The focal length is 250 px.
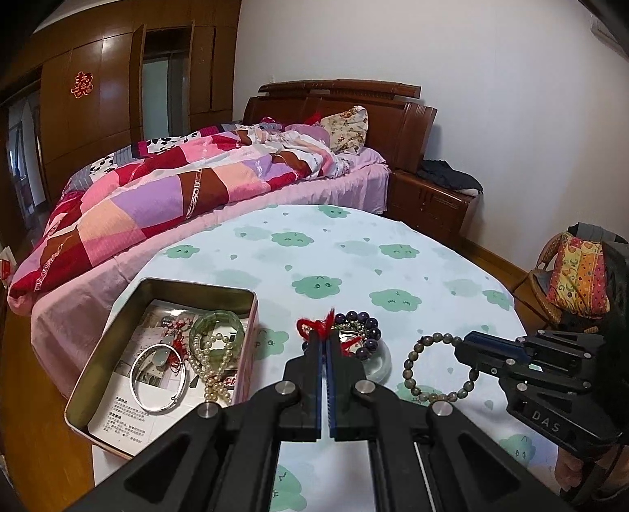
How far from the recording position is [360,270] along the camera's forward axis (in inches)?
14.58

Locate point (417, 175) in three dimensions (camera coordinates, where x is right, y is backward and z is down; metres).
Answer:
(0.649, -1.446, -0.519)

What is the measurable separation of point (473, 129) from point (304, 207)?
4.923 feet

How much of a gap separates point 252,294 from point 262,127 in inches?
80.86

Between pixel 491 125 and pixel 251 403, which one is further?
pixel 491 125

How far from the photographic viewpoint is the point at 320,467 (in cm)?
14.8

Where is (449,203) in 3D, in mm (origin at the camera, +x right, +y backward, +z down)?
(761, -1258, -309)

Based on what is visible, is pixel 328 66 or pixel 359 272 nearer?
pixel 359 272

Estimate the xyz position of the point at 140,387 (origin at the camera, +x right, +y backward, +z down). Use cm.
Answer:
(-17.3, -17.7, 12.5)

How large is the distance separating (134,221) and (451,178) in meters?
1.62

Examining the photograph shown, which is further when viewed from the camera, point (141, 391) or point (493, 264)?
point (493, 264)

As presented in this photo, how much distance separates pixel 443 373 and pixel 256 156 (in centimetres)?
116.4

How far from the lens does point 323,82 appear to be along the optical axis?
1.77 m

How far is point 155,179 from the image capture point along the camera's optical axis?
2.592 ft

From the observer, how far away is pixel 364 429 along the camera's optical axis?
61mm

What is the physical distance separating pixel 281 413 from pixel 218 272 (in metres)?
0.31

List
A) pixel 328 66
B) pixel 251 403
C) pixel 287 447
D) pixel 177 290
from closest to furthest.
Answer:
pixel 251 403, pixel 287 447, pixel 177 290, pixel 328 66

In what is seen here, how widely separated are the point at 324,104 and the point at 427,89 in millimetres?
824

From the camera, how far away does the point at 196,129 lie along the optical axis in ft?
8.84

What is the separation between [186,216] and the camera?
0.78m

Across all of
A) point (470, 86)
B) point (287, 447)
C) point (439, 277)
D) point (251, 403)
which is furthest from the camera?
point (470, 86)

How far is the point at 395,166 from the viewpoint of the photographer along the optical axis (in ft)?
5.03

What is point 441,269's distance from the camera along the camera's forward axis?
378mm
